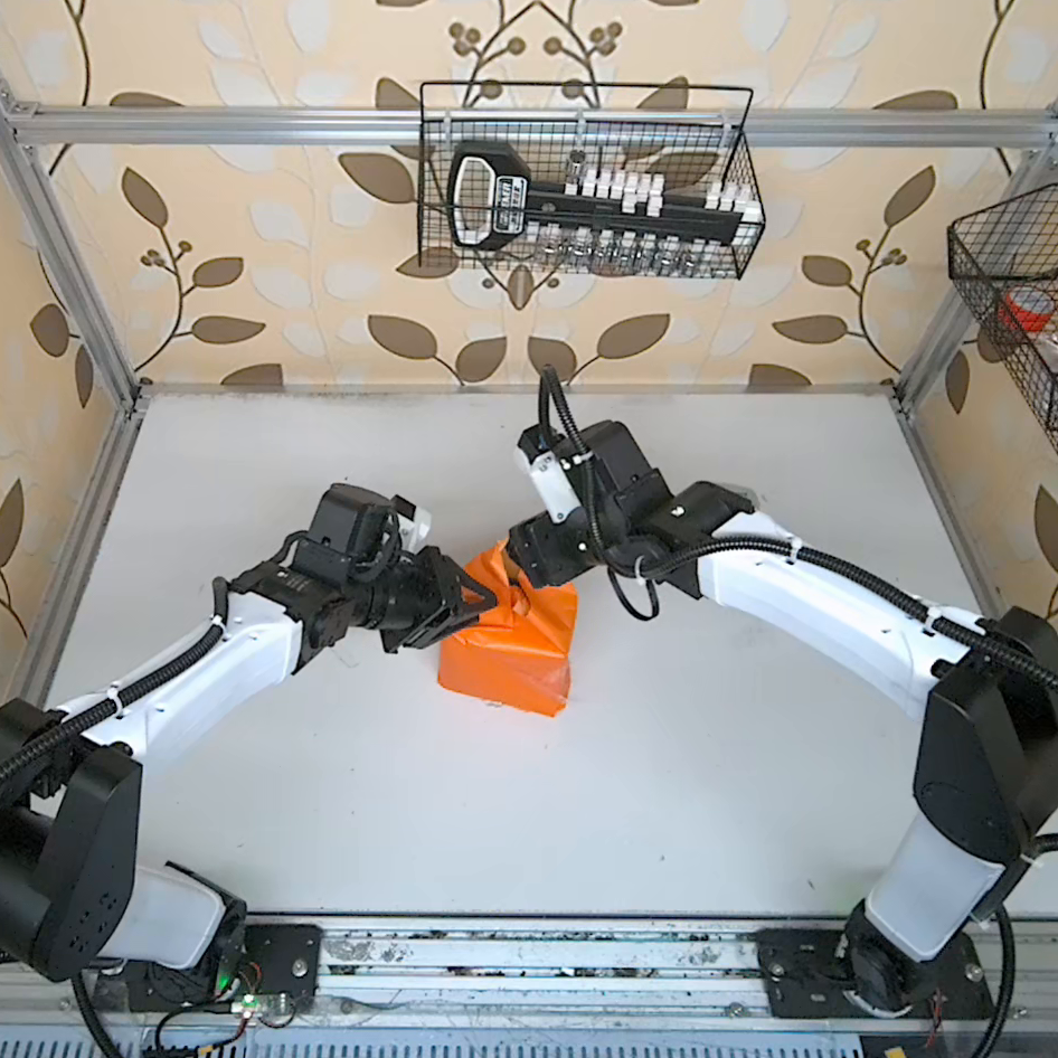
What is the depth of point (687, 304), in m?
1.147
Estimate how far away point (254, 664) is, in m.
0.565
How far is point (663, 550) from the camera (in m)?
0.617
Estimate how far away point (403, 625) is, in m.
0.747
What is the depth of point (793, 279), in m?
1.109
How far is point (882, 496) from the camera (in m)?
1.105
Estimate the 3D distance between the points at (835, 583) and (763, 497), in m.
0.572
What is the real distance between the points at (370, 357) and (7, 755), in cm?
84.4
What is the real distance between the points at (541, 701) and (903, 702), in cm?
43.8
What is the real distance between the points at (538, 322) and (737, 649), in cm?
51.7
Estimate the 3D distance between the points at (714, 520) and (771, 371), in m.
0.705
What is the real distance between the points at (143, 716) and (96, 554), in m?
0.653
